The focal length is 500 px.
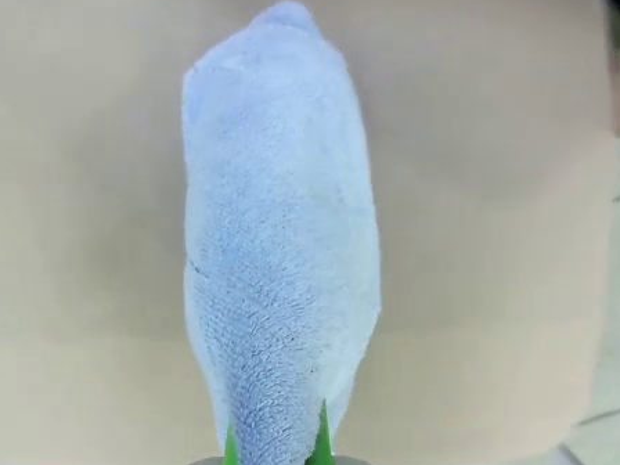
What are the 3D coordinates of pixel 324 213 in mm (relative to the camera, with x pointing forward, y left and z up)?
(158, -5, 6)

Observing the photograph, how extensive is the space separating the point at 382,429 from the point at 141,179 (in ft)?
0.77

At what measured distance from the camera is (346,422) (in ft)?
1.07

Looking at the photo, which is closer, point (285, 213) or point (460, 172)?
point (285, 213)

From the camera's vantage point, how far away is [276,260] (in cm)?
14.2

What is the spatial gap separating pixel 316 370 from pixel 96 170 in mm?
230

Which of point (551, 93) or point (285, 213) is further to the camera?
point (551, 93)

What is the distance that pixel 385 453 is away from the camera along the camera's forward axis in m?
0.33

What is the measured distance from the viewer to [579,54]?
29.7cm

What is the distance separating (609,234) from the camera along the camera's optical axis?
315 mm

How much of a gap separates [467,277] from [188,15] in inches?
9.52

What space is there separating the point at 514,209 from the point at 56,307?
1.028 feet

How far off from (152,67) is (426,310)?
233mm

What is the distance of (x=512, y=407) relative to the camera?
0.33m

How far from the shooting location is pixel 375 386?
1.062ft

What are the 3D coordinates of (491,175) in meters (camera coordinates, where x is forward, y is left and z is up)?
(0.306, -0.116, 0.038)

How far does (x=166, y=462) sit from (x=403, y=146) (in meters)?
0.27

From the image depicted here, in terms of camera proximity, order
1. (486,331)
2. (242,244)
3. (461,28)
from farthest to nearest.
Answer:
1. (486,331)
2. (461,28)
3. (242,244)

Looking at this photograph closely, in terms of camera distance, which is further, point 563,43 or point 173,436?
point 173,436

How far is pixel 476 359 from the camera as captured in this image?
0.32 metres

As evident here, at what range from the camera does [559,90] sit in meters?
0.30

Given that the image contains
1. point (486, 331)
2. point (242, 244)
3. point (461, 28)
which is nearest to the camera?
point (242, 244)

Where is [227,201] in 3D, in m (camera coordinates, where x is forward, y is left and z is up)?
(0.152, 0.025, 0.010)
